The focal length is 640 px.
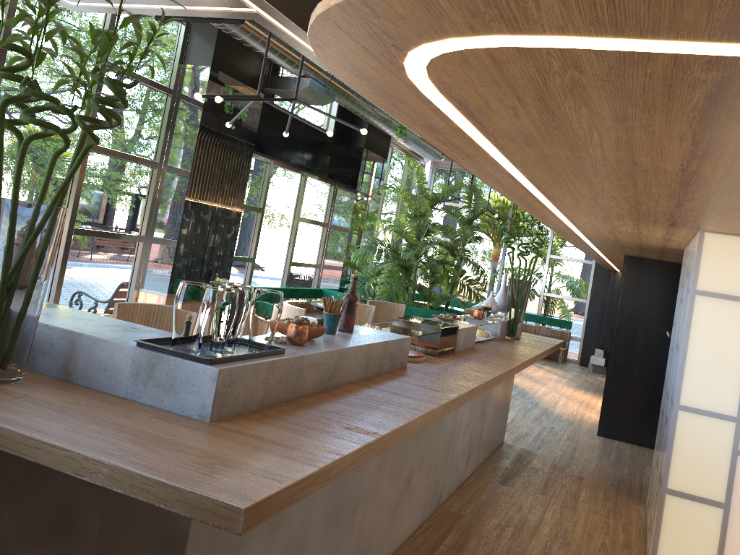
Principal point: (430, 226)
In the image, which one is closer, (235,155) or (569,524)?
(569,524)

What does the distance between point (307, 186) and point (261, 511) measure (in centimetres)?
894

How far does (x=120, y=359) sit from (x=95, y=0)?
1293 millimetres

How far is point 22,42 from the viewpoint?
196 cm

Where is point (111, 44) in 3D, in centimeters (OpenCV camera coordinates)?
(-97, -55, 195)

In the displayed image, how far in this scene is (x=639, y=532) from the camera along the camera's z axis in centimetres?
439

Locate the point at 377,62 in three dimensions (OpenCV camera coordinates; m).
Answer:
(-0.12, -0.38, 1.48)

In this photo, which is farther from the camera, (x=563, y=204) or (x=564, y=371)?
(x=564, y=371)

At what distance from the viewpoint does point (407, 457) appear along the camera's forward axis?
137 inches

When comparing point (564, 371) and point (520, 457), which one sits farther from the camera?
point (564, 371)

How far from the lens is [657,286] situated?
278 inches

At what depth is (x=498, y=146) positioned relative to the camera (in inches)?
87.5

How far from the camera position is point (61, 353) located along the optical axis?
1979 mm

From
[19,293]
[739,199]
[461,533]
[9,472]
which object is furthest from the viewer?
[461,533]

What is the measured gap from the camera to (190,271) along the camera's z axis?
280 inches

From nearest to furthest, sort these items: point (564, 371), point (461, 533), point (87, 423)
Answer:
point (87, 423) < point (461, 533) < point (564, 371)

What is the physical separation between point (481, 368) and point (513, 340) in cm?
186

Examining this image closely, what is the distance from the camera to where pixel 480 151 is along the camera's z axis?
237 centimetres

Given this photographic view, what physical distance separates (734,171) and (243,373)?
162cm

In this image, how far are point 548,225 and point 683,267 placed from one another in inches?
41.5

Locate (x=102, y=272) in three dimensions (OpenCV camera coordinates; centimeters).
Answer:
(-335, 47, 653)

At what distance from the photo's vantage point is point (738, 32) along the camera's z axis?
1000 mm

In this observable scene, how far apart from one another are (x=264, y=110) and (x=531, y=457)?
5.46 meters
